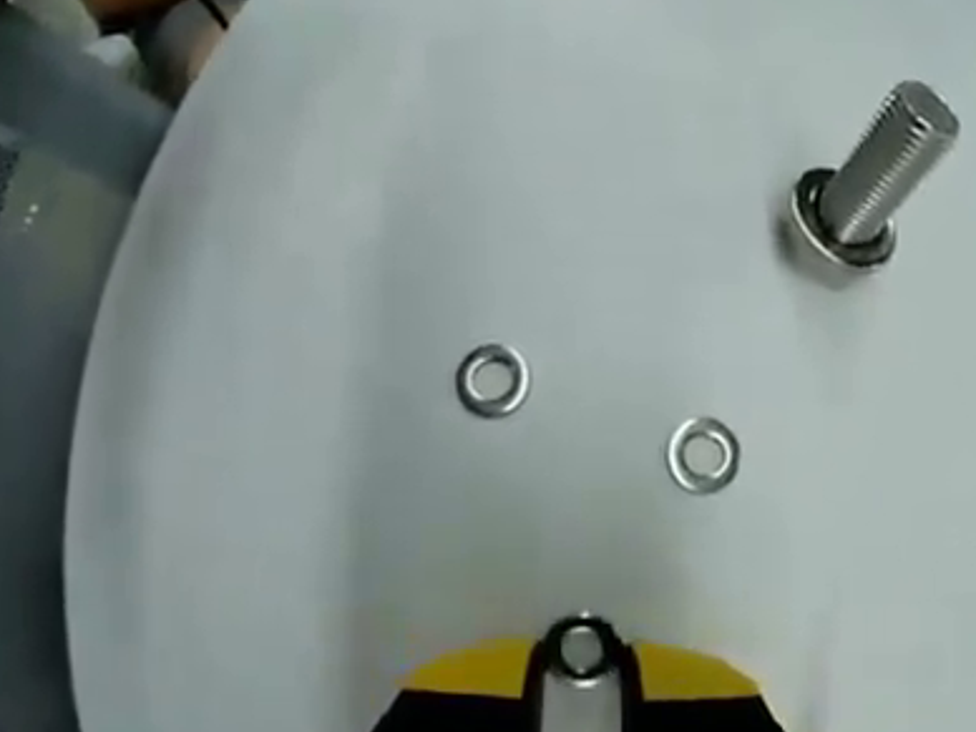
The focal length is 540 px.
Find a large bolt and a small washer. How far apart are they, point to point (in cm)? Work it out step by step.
Large bolt: at (838, 212), depth ≈ 12.3 cm
Small washer: at (494, 353), depth ≈ 13.8 cm
Offset in the image plane ≈ 10.0 cm
Depth offset = 13.8 - 12.3 = 1.5 cm
Total distance = √(offset in the image plane² + depth offset²) = √(10.0² + 1.5²) = 10.1 cm
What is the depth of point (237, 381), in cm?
13.8
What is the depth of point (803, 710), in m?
0.115
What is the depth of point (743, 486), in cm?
13.0
